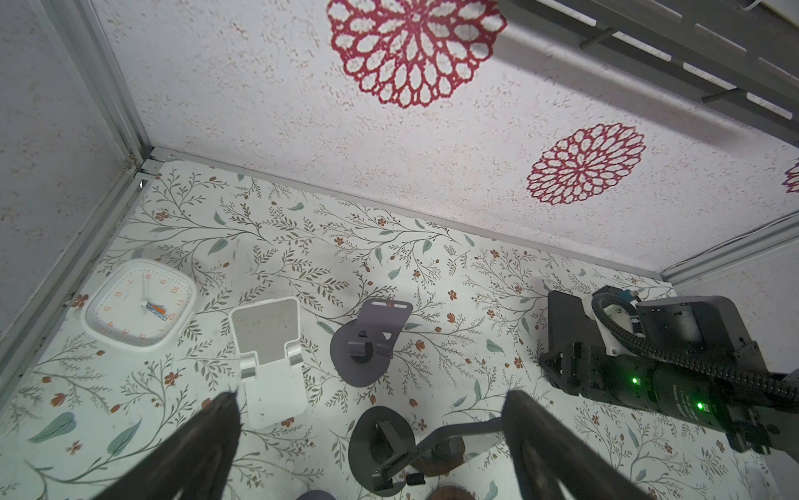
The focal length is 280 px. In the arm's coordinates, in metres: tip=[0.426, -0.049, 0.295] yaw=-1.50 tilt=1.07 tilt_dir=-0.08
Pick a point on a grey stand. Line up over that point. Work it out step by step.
Grey stand: at (362, 342)
Spot straight below the gripper: (316, 432)
Gap right in the picture ≈ 0.038 m
Gap up in the picture ≈ 0.085 m
Picture right, in the arm's axes = (cos(yaw), sin(yaw)) = (cos(-1.50), sin(-1.50)) = (0.071, -0.997)
Picture up, in the arm's axes = (-sin(yaw), cos(yaw)) = (0.997, 0.071)
Move = gap right × picture right + gap up × picture up = 0.038 × (0.071, -0.997) + 0.085 × (0.997, 0.071) = (0.087, -0.032) m
Target = tip + move = (0.426, -0.049) + (0.087, -0.032) = (0.513, -0.081) m
Distance to move = √(0.087² + (-0.032)²) = 0.093 m
Lined up already (within 0.02 m)? 0.093 ≥ 0.02, so no
